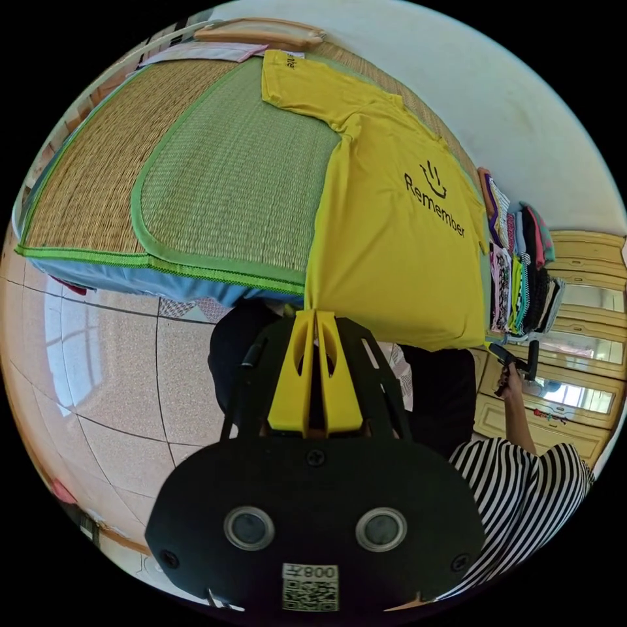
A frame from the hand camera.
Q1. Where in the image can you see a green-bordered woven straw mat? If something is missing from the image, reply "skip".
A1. (228, 189)

